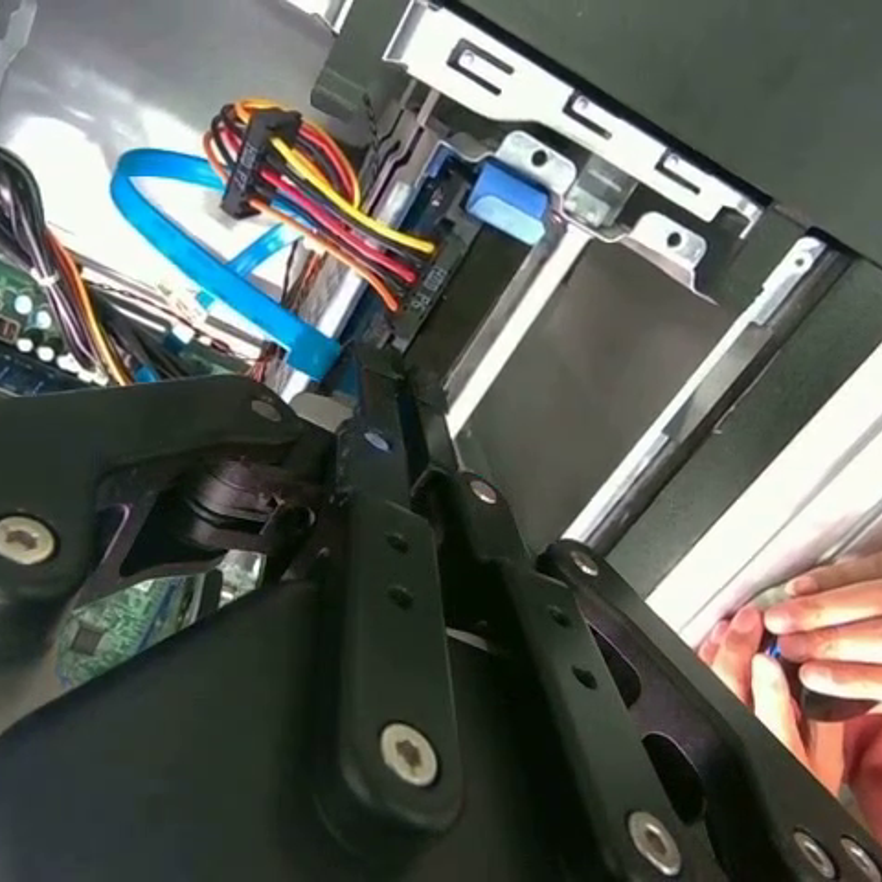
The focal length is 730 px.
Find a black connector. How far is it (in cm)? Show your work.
Pixel: (272, 124)
Edges: (241, 218), (279, 111)
Apparent span = √((279 - 241)² + (218 - 111)²) = 114 px
Actual span ≈ 2.5 cm
Distance from the camera = focal length × actual span / apparent span = 730 × 2.5 / 114 = 16.0 cm
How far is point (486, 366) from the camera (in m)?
0.18
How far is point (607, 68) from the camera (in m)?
0.13
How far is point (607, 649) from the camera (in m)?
0.11
